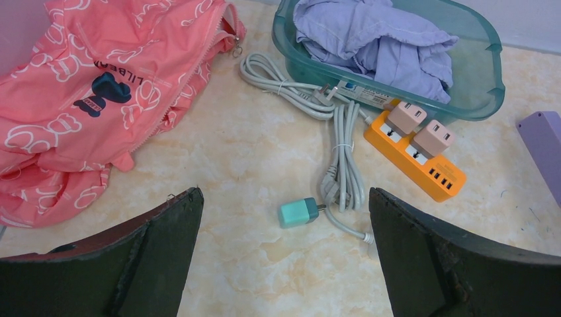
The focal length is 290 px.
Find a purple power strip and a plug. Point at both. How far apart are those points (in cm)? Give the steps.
Purple power strip: at (540, 125), depth ~ 47.3 cm
Plug: at (298, 212), depth ~ 35.1 cm
Gap across the image ~ 42.9 cm
Depth gap = 47.3 - 35.1 = 12.2 cm
Straight-line distance = sqrt(gap across the image**2 + depth gap**2) = sqrt(42.9**2 + 12.2**2) = 44.6 cm
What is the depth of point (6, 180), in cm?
32.4
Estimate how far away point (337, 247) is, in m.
0.38
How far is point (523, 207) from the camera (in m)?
0.45
